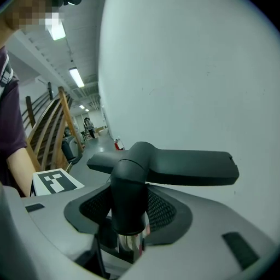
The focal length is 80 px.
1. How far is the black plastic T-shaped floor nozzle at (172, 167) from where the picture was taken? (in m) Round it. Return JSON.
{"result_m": 0.10}
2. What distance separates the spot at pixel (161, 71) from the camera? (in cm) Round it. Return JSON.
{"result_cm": 25}
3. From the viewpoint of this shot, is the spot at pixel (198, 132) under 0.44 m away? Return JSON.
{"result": true}
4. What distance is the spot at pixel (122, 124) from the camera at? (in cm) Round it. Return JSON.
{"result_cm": 101}
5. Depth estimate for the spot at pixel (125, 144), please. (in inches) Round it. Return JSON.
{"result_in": 47}
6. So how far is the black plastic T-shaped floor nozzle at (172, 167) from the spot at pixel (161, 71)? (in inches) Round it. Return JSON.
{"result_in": 13}
